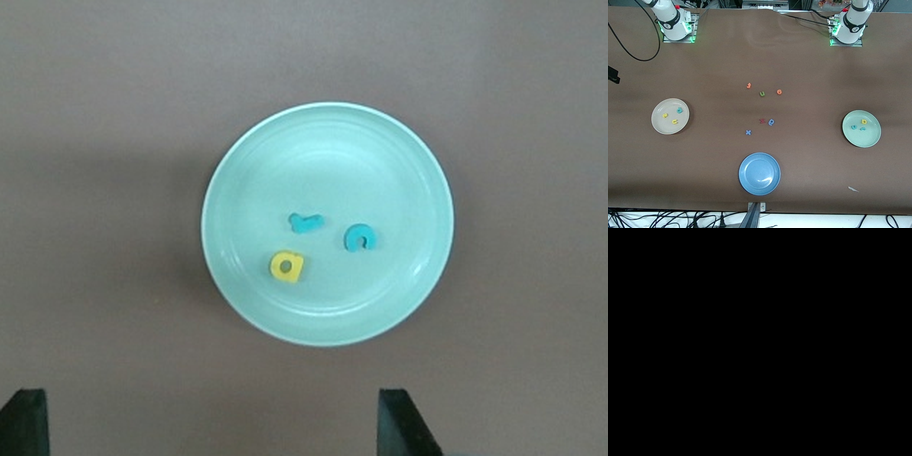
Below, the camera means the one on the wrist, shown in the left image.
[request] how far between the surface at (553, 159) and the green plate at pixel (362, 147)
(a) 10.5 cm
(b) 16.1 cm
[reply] b
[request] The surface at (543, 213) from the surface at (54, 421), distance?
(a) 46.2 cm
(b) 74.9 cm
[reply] a
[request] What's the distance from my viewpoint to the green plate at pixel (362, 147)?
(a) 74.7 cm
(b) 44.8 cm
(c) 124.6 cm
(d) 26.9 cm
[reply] b
